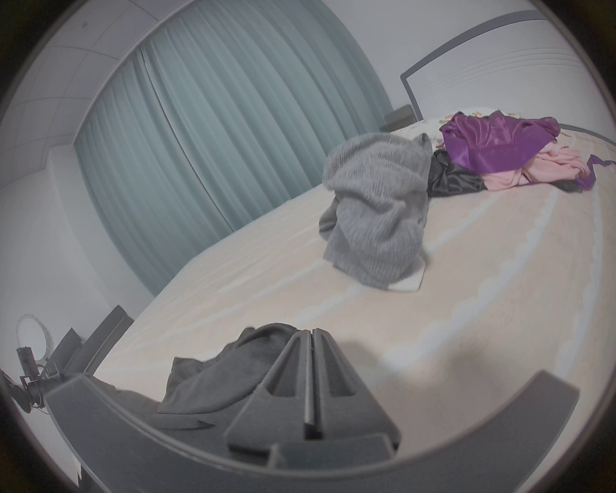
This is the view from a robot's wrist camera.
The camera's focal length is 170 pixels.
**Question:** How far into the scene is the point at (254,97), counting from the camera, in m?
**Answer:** 0.969

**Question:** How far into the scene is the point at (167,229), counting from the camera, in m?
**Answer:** 1.369

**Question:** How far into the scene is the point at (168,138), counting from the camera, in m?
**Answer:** 1.015

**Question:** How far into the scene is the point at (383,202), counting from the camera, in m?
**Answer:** 0.127

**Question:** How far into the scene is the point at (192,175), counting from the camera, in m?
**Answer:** 1.184

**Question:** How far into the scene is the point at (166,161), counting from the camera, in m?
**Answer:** 1.103

